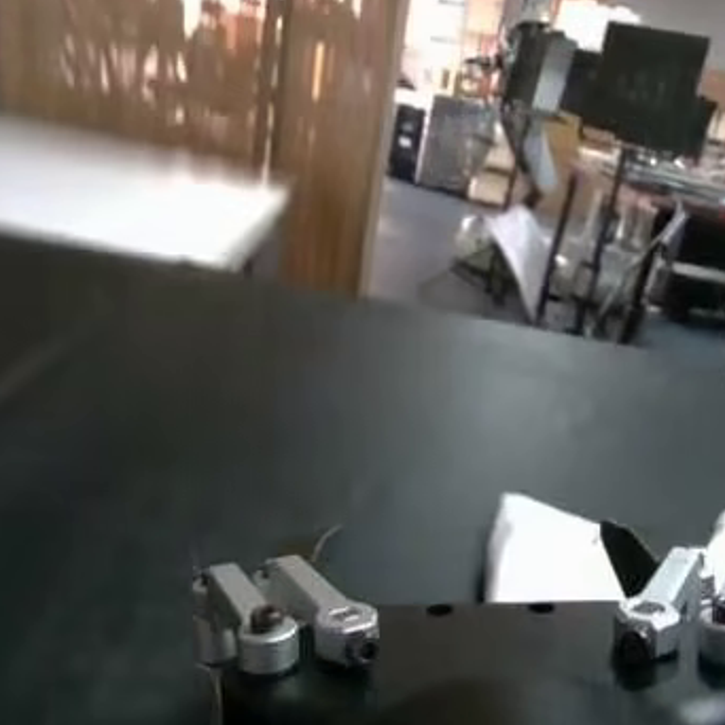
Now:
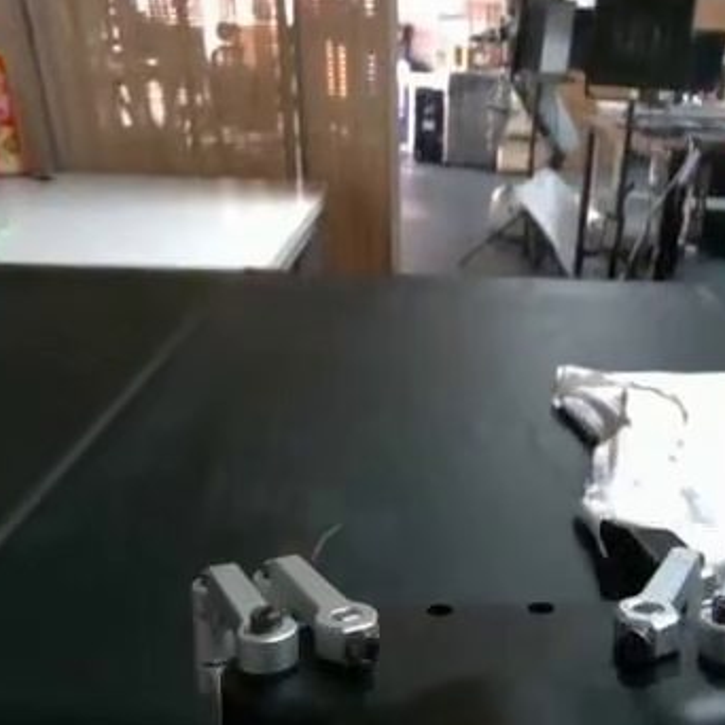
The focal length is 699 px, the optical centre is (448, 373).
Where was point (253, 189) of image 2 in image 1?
[210, 173]
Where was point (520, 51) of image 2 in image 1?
[514, 82]
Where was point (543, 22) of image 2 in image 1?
[542, 57]
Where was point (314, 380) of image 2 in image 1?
[250, 446]
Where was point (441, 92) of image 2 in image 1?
[423, 111]
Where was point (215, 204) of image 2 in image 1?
[164, 179]
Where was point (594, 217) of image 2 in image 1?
[562, 262]
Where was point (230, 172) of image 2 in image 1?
[186, 147]
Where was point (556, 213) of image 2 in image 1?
[525, 251]
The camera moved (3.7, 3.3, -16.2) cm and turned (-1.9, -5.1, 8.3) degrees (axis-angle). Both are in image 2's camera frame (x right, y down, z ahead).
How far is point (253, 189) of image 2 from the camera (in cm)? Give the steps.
In image 1: (210, 173)
Lens distortion: small
Without the rotation = (210, 173) rotated by (1.9, 5.1, -8.3) degrees = (248, 185)
Disparity in x = 248 - 253 = -5 px, too small to triangulate
Depth: about 120.8 cm
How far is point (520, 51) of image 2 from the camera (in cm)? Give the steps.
In image 1: (514, 82)
Lens distortion: small
Without the rotation = (514, 82) rotated by (1.9, 5.1, -8.3) degrees = (533, 40)
Disparity in x = 533 - 520 = 13 px
Pixels from centre = 533 - 448 = 85 px
Depth = (focal length * move right - pixels from centre * move ahead) / disparity = (699 * 3.7 - 85 * (-16.2)) / 13 = (2586.3 - (-1377)) / 13 = 3963.3 / 13 = 304.9 cm
